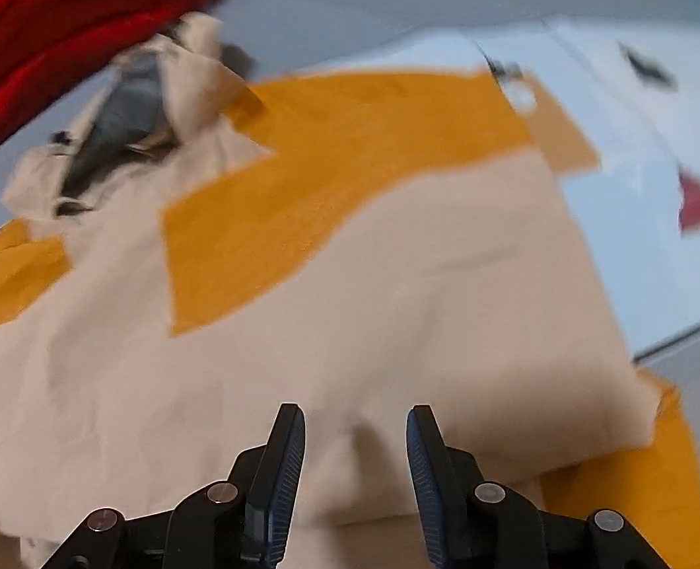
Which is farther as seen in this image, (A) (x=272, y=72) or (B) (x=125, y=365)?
(A) (x=272, y=72)

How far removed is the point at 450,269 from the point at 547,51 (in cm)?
27.6

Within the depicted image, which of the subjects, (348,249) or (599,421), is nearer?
(599,421)

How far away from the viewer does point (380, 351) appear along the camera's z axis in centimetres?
17.8

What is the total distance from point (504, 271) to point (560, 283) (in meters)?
0.03

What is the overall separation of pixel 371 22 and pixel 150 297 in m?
0.35

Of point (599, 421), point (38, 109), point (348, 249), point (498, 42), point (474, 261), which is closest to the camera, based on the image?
point (599, 421)

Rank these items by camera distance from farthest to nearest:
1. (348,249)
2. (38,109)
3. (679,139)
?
(38,109)
(679,139)
(348,249)

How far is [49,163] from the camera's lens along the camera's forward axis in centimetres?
28.2

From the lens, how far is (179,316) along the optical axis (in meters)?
0.22

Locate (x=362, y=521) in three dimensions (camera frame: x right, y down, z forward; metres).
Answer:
(0.005, 0.105, 0.160)

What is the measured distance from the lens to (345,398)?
177mm

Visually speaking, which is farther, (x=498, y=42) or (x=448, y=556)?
(x=498, y=42)

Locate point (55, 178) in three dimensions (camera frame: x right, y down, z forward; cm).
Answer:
(-25.5, -9.6, 27.9)

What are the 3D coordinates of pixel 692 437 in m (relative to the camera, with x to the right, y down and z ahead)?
(0.173, 0.074, 0.140)

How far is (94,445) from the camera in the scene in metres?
0.20

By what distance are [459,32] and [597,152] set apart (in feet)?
0.62

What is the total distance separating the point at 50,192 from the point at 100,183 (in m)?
0.05

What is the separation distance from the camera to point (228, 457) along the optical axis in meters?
0.18

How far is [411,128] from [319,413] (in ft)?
0.63

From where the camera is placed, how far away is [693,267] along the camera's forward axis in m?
0.19

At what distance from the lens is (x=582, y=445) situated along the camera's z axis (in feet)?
0.47

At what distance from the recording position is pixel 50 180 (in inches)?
10.92
